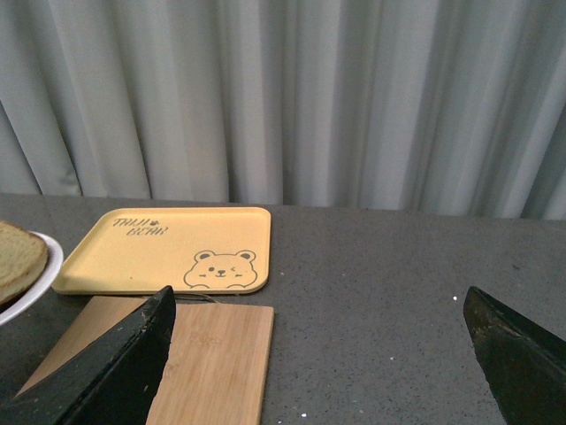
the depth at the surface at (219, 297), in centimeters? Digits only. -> 47.8
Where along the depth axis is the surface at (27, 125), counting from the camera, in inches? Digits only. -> 25.5
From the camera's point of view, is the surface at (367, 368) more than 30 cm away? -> Yes
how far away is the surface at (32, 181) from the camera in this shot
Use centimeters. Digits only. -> 73.3
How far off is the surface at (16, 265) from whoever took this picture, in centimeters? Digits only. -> 33.3
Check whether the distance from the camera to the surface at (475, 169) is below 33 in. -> Yes
